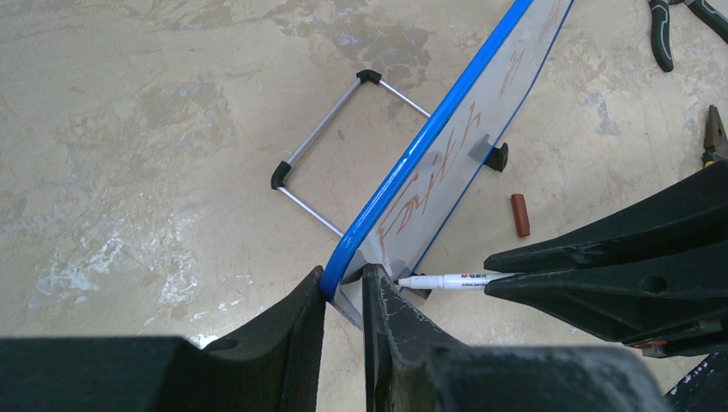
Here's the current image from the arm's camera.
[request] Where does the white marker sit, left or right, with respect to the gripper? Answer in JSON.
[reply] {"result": "right"}
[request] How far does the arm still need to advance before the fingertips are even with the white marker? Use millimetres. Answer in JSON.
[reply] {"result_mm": 31}
